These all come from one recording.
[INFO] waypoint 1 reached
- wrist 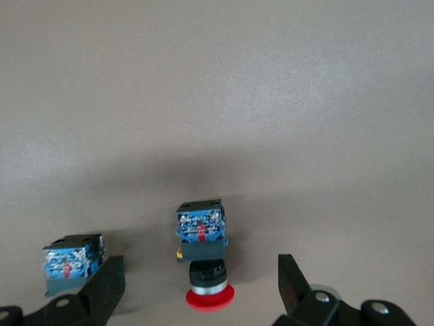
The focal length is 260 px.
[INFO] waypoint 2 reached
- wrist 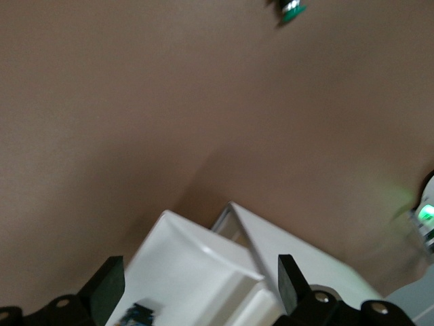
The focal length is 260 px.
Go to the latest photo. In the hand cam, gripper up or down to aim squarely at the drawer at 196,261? Pointing the TCP at the drawer at 196,261 means moving it in the image down.
